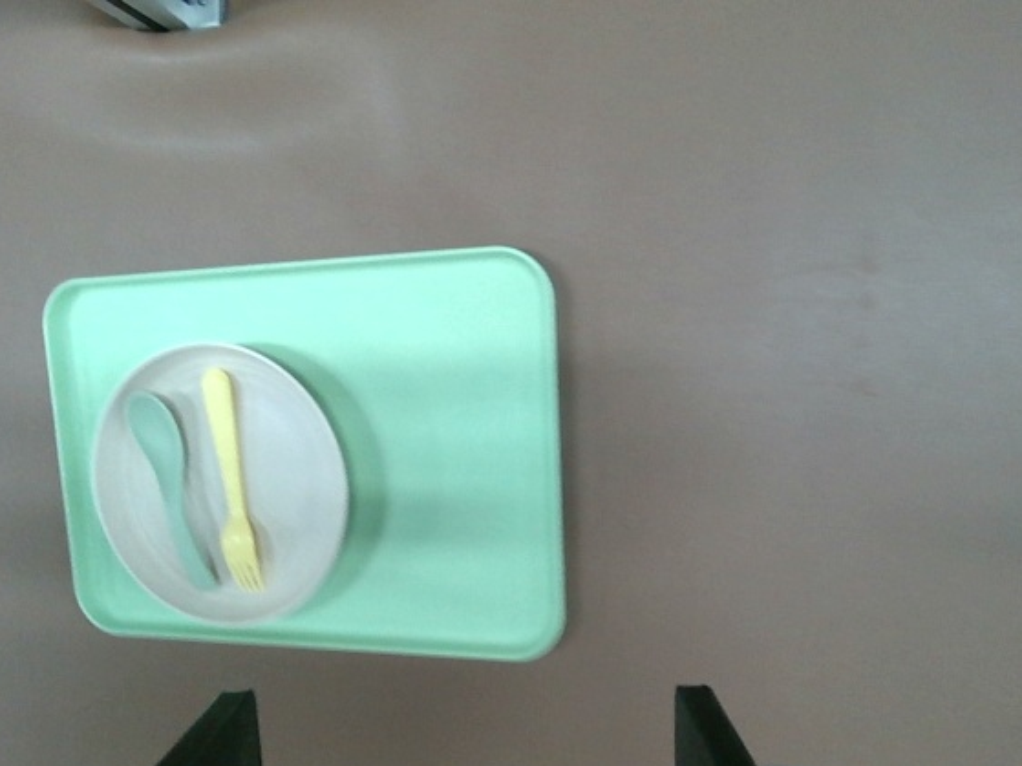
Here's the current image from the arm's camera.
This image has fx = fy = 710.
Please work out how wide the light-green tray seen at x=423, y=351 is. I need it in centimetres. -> Around 27 cm.
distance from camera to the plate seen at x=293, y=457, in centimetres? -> Around 49 cm.
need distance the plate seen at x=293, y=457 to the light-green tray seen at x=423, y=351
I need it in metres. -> Around 0.12 m.
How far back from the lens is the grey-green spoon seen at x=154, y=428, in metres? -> Around 0.49 m.
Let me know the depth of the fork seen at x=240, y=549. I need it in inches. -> Around 19 in.
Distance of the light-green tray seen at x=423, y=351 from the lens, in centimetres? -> Around 46 cm.
